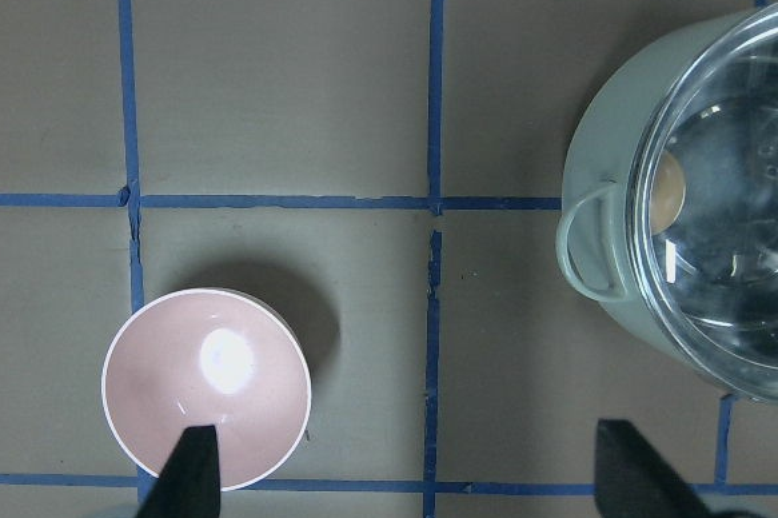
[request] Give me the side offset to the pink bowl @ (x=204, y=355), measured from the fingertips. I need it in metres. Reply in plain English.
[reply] Measured left/right from the fingertips, the pink bowl @ (x=204, y=355) sits 0.136 metres to the left.
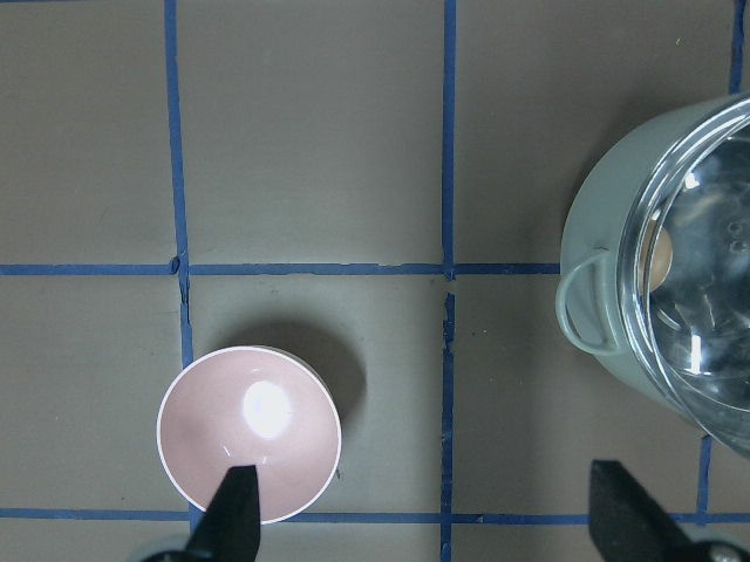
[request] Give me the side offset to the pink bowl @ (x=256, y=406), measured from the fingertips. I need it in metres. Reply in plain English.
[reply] Measured left/right from the fingertips, the pink bowl @ (x=256, y=406) sits 0.127 metres to the left.
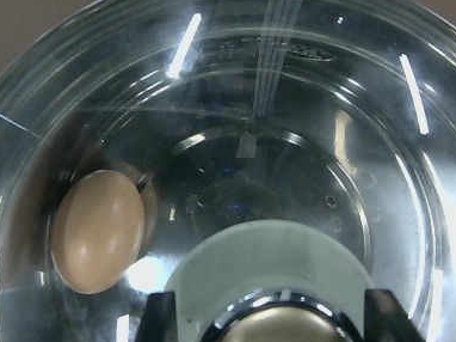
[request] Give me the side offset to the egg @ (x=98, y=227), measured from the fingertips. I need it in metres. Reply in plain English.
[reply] Measured left/right from the fingertips, the egg @ (x=98, y=227) sits 0.072 metres to the left.
